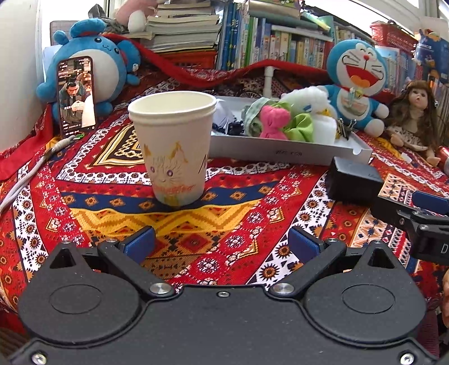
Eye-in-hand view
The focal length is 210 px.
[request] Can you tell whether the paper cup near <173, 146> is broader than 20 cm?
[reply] no
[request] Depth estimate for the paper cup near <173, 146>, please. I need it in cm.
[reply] about 15.8 cm
